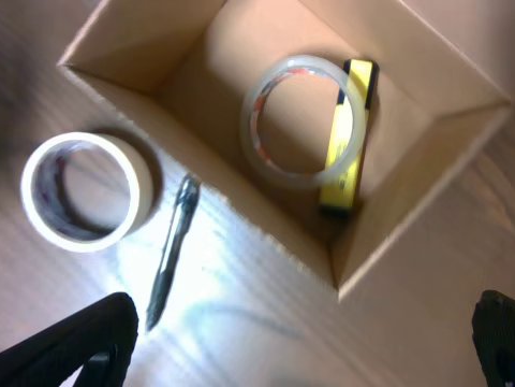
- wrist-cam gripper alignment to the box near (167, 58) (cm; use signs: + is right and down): (-9.8, -5.5)
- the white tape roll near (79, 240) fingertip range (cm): 25.3
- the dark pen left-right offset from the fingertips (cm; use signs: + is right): -9.2
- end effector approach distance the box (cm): 19.6
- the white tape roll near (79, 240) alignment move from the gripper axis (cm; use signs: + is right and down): (-17.8, 7.9)
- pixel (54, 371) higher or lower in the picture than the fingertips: lower
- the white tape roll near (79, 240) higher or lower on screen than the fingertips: higher
